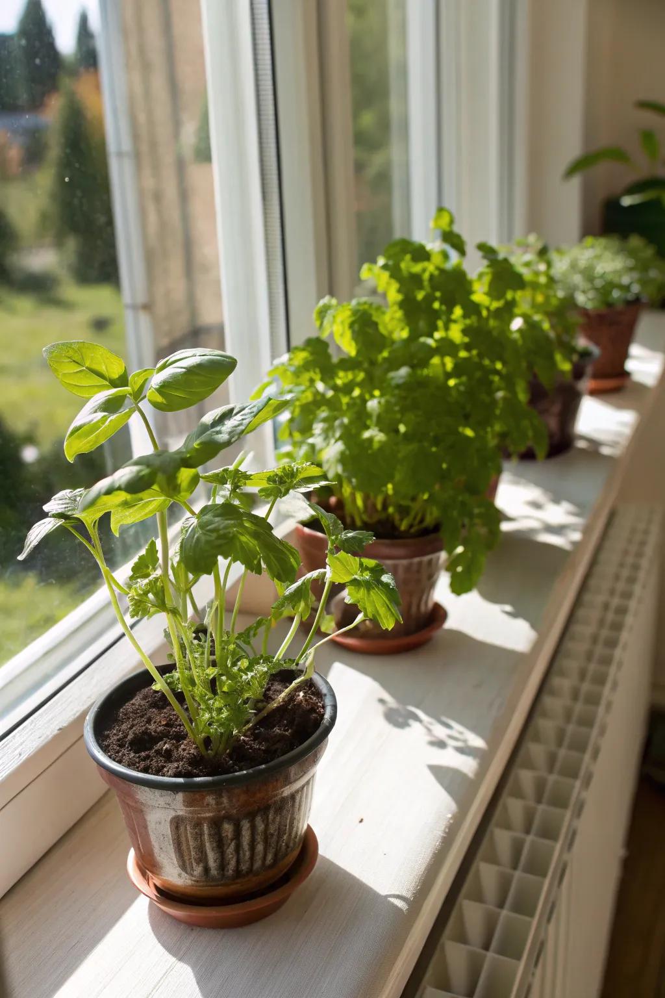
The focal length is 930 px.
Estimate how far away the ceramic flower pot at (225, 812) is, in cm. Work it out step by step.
Endpoints: (83, 727), (333, 727)
True size ≈ 16.8 cm
Size in the image = 333 - 83 = 250 px
Depth = focal length · true size / size in the image = 930 · 16.8 / 250 = 62.5 cm
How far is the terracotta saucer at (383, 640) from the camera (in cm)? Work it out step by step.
Endpoints: (336, 646), (445, 609)
True size ≈ 12.5 cm
Size in the image = √((445 - 336)² + (646 - 609)²) = 115 px
Depth = focal length · true size / size in the image = 930 · 12.5 / 115 = 101.1 cm
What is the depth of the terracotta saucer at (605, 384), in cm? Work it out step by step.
Endpoints: (587, 387), (627, 383)
True size ≈ 8.4 cm
Size in the image = √((627 - 587)² + (387 - 383)²) = 40 px
Depth = focal length · true size / size in the image = 930 · 8.4 / 40 = 195.3 cm
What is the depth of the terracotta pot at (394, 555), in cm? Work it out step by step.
Endpoints: (301, 565), (442, 565)
True size ≈ 15.1 cm
Size in the image = 442 - 301 = 141 px
Depth = focal length · true size / size in the image = 930 · 15.1 / 141 = 99.6 cm
